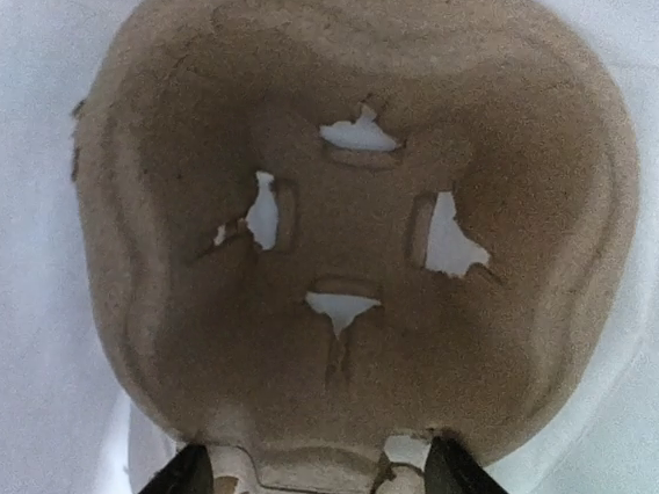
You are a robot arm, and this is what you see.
vertical TCP jog to the brown cardboard cup carrier in wrist frame	up 9.0 centimeters
the brown cardboard cup carrier offset left or right of the gripper	left 2.1 centimeters
the brown cardboard cup carrier ahead of fingertips along the approach axis	2.5 centimeters
